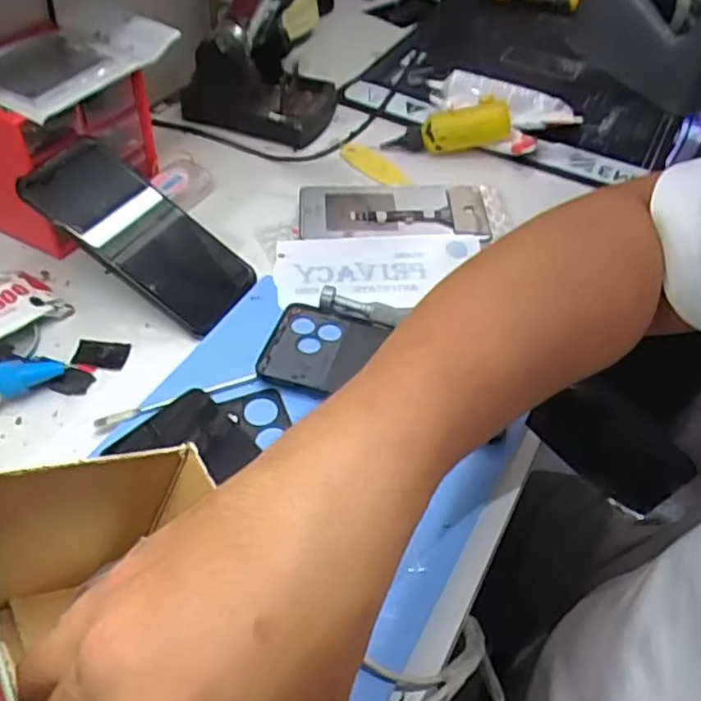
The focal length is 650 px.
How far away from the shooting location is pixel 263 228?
566 mm

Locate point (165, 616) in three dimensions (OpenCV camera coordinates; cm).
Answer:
(-5.5, 7.8, 19.2)

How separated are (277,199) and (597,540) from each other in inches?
16.19

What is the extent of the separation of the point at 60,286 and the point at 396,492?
403mm

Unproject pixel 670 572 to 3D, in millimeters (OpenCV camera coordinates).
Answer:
(172, 119, 350)

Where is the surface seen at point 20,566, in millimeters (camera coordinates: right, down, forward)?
(-147, 96, 290)

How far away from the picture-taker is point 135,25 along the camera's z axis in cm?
55.6

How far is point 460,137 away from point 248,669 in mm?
573

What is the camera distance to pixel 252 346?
1.501 ft

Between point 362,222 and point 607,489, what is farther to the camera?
point 362,222

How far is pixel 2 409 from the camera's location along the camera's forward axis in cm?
42.7

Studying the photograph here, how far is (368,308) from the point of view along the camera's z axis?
481 millimetres

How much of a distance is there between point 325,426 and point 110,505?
13.1 cm

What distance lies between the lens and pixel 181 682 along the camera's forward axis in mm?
180

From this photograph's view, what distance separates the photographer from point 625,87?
751 millimetres

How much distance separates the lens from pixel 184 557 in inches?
8.08

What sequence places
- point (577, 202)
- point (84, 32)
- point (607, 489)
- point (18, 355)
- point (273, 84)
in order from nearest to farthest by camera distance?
point (577, 202) < point (607, 489) < point (18, 355) < point (84, 32) < point (273, 84)

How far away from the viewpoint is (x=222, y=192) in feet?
1.996

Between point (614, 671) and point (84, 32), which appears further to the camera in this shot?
point (84, 32)

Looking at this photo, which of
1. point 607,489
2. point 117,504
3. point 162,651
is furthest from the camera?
point 607,489

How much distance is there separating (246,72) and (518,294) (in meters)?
0.495

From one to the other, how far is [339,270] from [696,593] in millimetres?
323

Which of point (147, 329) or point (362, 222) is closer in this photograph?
point (147, 329)
